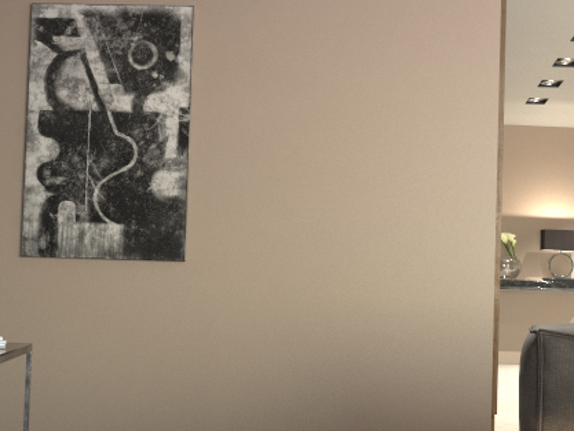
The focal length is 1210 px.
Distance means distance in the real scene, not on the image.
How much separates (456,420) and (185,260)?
1410mm

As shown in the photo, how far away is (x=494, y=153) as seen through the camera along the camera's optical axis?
5.40m

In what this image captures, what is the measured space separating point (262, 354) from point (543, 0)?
3054 millimetres

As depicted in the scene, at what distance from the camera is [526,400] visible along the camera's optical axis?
3.11m

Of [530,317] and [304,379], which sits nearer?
[304,379]

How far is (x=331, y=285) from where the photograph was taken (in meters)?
5.44

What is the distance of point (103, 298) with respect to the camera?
5.54 m

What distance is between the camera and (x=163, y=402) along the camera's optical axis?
5.49 meters

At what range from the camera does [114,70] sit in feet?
18.3

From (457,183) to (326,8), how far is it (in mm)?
994

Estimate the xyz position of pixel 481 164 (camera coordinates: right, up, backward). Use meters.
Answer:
(0.87, 0.23, -5.41)

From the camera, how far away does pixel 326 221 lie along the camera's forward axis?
546cm

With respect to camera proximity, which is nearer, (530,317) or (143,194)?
(143,194)

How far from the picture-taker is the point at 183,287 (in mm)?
5506

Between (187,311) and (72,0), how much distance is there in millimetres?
1531

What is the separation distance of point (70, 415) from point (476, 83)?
237cm

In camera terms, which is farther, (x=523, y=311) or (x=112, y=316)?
(x=523, y=311)

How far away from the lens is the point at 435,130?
543 cm

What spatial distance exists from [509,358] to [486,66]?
756 cm

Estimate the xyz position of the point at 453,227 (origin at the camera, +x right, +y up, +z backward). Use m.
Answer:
(0.75, -0.06, -5.40)

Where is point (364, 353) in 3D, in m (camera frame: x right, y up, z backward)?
(0.35, -0.62, -5.41)
